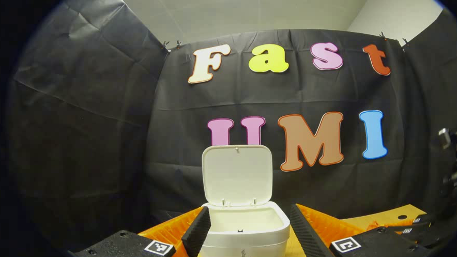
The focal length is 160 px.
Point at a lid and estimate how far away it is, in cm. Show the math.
Location: (236, 164)
Endpoints: (202, 175), (272, 175)
Size in the image = 272 - 202 = 70 px
Physical size ≈ 18.9 cm
Depth = focal length * physical size / size in the image = 160 * 18.9 / 70 = 43.2 cm
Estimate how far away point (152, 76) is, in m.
0.848
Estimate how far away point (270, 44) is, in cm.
87.6
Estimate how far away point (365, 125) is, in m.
0.681
